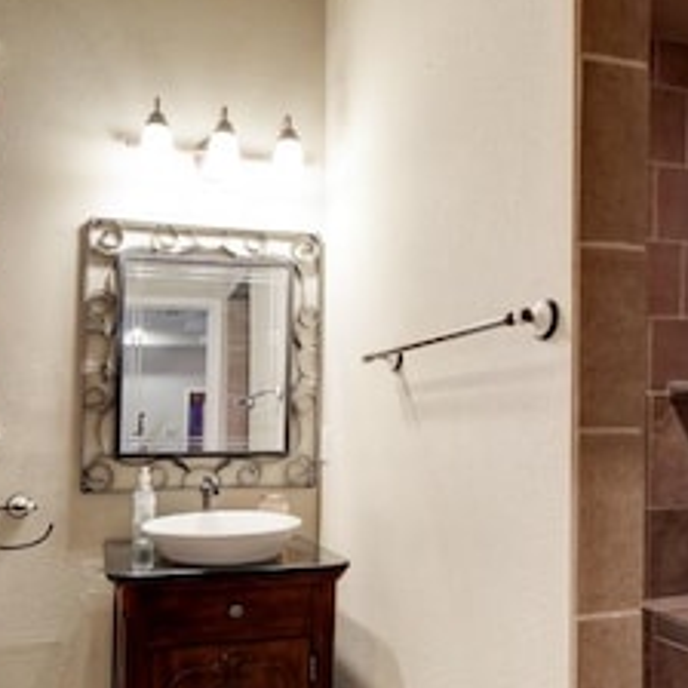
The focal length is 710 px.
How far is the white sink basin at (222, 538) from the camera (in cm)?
173.5
